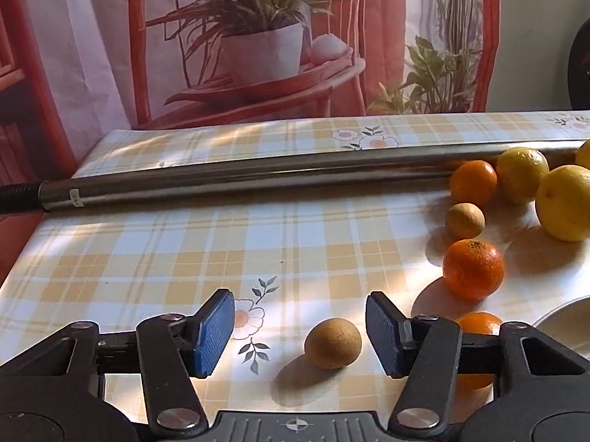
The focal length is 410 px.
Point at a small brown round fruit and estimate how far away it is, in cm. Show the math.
Location: (333, 344)
Endpoints: (313, 365), (354, 324)
Size in the image = sqrt((354 - 313)**2 + (365 - 324)**2) = 58 px
Actual size ~ 3.0 cm
Depth = focal length * actual size / size in the image = 410 * 3.0 / 58 = 21.2 cm
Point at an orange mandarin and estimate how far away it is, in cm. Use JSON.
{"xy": [474, 268], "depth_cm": 22.1}
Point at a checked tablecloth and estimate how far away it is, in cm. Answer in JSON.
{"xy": [153, 248], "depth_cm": 29.4}
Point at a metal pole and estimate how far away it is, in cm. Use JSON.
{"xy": [251, 175], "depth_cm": 32.7}
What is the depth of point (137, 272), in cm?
27.4
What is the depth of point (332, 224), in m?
0.30
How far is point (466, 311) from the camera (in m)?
0.23
